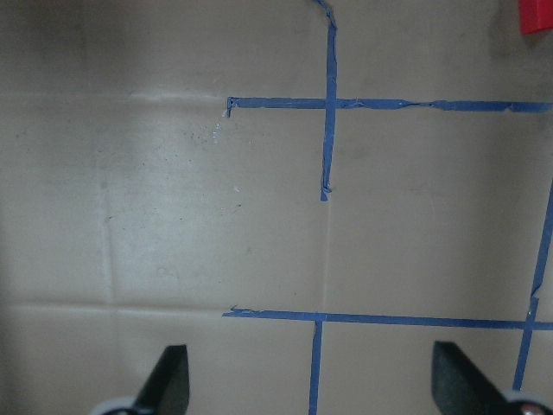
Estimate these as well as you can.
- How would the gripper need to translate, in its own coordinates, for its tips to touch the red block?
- 8.5 inches to the right, 8.2 inches up and 8.7 inches forward in the gripper frame.
